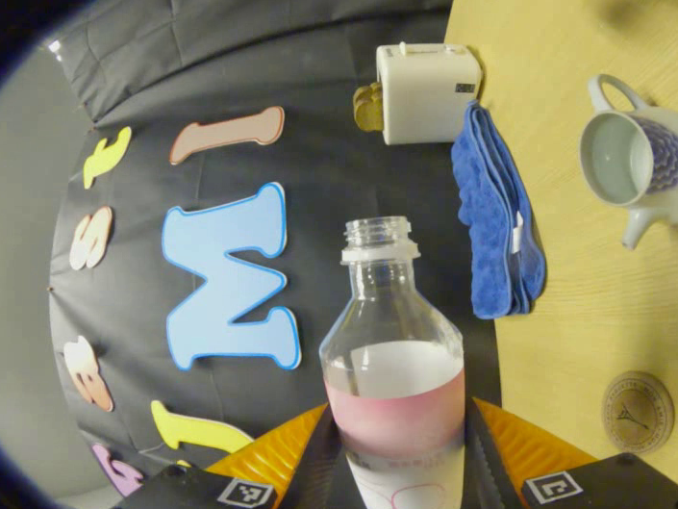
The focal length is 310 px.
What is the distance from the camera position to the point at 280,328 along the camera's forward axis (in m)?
0.528

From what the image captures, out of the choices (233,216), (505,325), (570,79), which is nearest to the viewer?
(570,79)

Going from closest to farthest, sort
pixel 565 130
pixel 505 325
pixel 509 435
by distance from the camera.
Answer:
pixel 509 435, pixel 565 130, pixel 505 325

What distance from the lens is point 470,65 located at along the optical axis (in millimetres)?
401

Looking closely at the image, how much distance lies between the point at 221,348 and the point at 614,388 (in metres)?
0.632

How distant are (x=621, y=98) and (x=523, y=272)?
1.038ft

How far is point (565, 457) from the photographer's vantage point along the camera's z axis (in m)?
0.059

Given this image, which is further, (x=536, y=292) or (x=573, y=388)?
(x=536, y=292)

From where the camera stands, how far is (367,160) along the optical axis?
59.0cm

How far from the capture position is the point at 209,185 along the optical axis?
2.116 feet

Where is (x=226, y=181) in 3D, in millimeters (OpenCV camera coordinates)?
(-254, -183, 637)

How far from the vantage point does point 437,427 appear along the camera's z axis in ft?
0.323

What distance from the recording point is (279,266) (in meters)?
0.563

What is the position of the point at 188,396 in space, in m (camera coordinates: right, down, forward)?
(-0.347, 0.338, 0.550)

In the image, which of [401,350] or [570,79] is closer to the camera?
[401,350]

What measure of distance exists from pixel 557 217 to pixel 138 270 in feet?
2.766

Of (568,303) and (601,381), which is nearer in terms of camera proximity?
(601,381)

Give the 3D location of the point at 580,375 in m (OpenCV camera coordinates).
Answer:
(0.301, 0.175, 0.273)

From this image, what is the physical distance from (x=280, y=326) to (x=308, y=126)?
0.481m

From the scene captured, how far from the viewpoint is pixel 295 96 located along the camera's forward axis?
0.670 meters

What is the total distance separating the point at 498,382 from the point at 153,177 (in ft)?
3.188

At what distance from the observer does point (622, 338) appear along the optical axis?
0.200m

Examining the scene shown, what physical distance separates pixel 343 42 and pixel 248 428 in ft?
3.478
